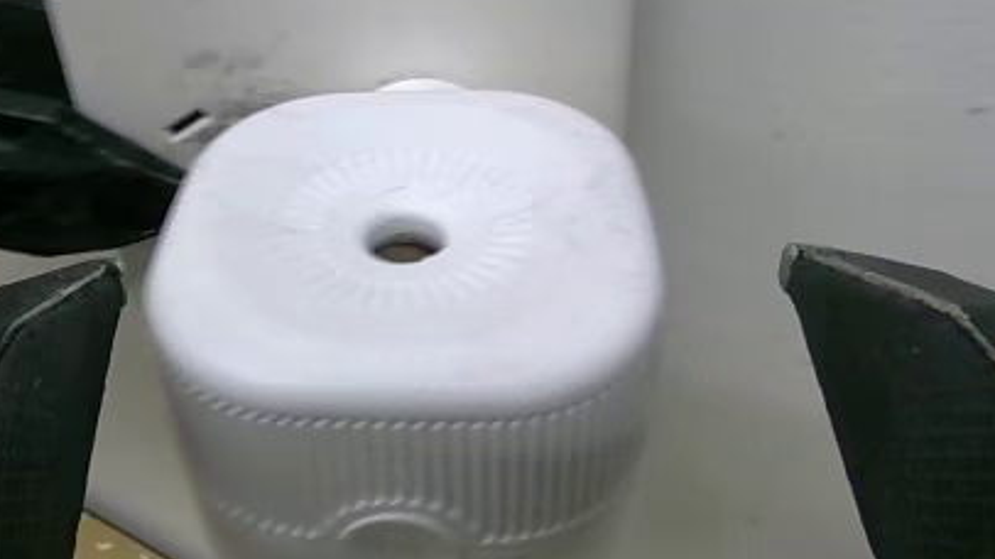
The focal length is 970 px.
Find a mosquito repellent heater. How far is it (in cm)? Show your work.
Location: (405, 285)
Endpoints: (177, 416), (645, 416)
Size in the image = 645 - 177 = 468 px
Real size: about 4.8 cm
Distance = focal length * real size / size in the image = 970 * 4.8 / 468 = 9.9 cm
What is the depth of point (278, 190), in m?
0.117
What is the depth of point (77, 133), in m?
0.148
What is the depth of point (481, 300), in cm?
9.8
